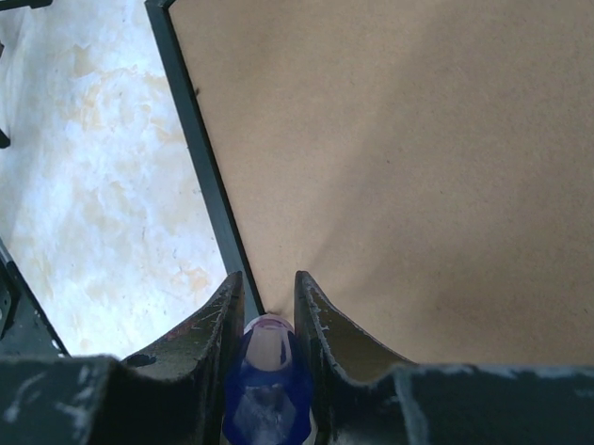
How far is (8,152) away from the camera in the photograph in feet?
1.461

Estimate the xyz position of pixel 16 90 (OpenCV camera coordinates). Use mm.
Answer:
(-305, -143, 429)

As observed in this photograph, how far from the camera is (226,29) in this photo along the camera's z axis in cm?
25.4

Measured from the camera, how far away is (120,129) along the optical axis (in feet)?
1.065

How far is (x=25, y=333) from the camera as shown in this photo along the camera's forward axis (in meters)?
0.427

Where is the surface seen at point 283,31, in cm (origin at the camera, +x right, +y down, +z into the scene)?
(-0.8, -10.8, 22.9)

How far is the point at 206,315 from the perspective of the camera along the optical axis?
99 mm

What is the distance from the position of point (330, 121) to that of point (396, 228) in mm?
65

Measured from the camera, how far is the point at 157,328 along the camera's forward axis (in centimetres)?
30.7

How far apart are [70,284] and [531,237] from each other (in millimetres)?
379

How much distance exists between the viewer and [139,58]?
30.8 cm

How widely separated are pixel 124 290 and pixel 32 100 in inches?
9.44

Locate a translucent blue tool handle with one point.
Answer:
(267, 373)

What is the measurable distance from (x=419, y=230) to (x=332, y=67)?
9.5 centimetres

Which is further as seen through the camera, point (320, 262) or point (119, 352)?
point (119, 352)

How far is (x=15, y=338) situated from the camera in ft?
1.434

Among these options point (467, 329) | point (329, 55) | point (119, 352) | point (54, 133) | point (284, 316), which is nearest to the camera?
point (467, 329)

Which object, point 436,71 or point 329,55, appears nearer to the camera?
point 436,71
